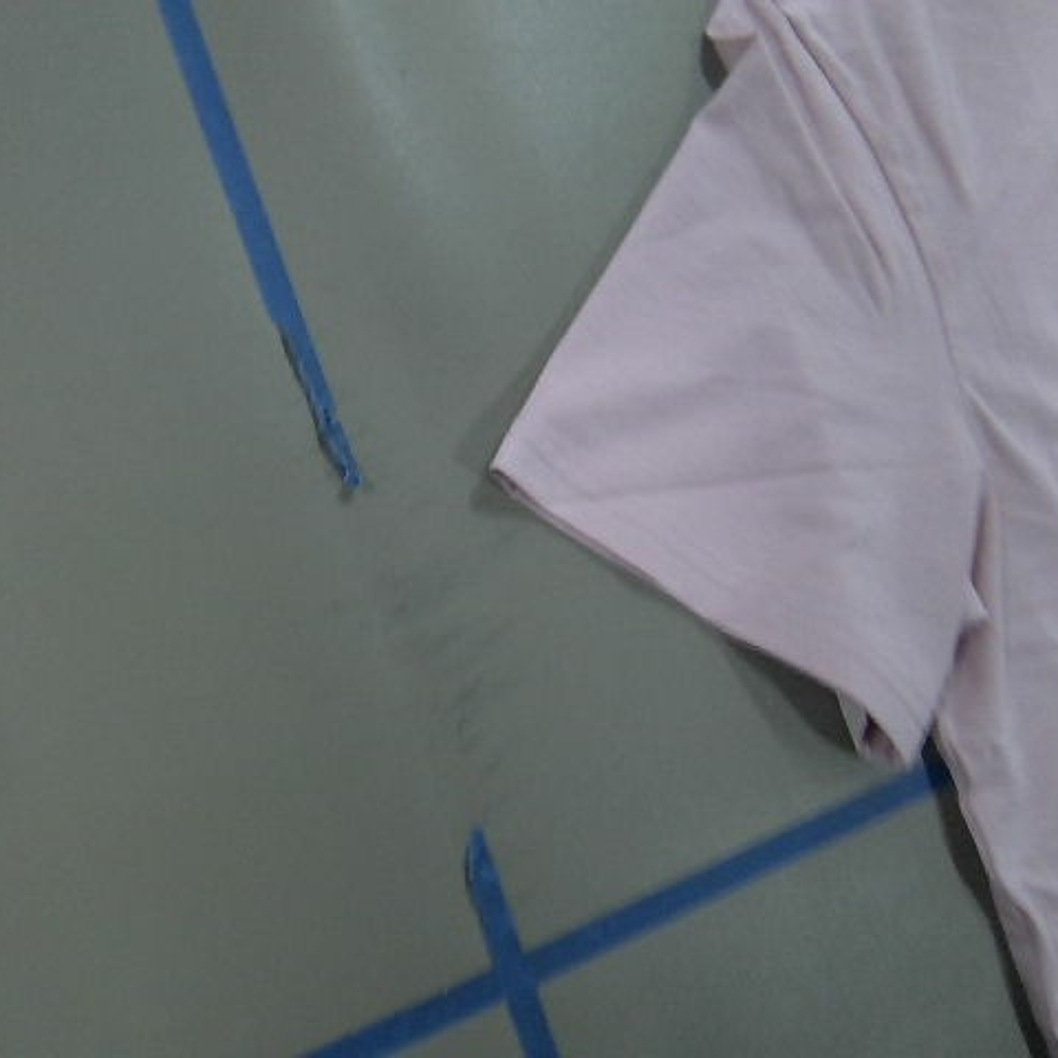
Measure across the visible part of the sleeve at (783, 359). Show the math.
Real size: about 14.4 cm
Endpoints: (607, 272), (974, 454)
Size in the image = sqrt((974 - 607)^2 + (454 - 272)^2) = 410 px
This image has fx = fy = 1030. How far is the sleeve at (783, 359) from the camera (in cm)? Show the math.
Distance from the camera = focal length * real size / size in the image = 1030 * 14.4 / 410 = 36.2 cm
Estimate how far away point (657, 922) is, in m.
0.309
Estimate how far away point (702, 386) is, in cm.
33.6
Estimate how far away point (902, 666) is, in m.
0.331
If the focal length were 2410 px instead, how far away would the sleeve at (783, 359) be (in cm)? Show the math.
Distance from the camera = focal length * real size / size in the image = 2410 * 14.4 / 410 = 84.6 cm
